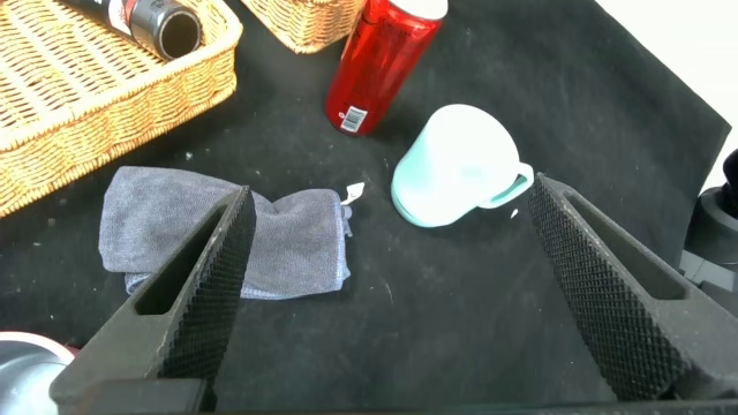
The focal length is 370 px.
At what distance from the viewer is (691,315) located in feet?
0.241

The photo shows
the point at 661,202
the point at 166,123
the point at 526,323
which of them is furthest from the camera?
the point at 661,202

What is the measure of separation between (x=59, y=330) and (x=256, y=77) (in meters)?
0.252

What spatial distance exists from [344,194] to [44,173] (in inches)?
8.42

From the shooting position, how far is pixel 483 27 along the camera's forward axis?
19.95 inches

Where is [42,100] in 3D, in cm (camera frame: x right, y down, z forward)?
(-23.9, -7.9, 27.5)

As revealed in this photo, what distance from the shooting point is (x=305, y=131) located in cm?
34.7

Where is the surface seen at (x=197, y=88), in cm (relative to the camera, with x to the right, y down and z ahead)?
(-13.1, -9.4, 29.5)

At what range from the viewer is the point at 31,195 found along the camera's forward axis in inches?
9.77

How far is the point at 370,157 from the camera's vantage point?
1.181ft

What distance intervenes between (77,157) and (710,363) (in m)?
0.324

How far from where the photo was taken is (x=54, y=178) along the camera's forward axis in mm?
252

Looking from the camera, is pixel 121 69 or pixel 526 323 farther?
pixel 526 323

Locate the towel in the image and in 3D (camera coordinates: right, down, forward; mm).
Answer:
(288, 244), at (-50, 26, 255)

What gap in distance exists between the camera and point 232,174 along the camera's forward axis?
0.307 meters

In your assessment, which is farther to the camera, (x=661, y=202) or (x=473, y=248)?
(x=661, y=202)

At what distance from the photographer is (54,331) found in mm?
232

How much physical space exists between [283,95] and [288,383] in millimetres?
252
